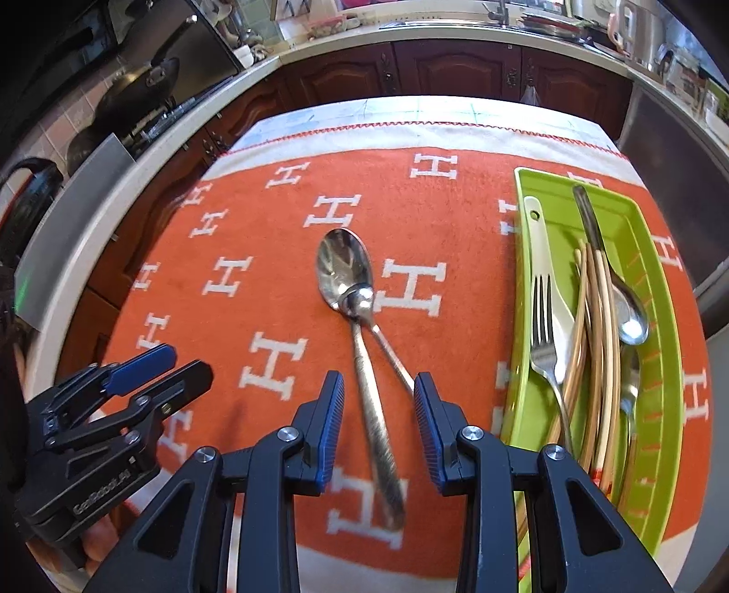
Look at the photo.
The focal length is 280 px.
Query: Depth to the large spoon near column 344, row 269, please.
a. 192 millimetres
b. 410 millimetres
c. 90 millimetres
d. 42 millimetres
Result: a.
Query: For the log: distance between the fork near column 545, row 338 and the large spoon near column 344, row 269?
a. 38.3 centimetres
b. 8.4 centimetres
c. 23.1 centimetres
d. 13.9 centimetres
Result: d.
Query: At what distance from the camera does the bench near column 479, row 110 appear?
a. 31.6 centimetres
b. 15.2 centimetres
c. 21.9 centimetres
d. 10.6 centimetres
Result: a.
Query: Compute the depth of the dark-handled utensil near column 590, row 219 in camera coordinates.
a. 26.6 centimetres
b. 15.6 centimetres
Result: b.
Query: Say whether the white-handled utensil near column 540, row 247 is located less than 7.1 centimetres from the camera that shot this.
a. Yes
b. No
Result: b.
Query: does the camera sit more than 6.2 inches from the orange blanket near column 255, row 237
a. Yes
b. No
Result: a.
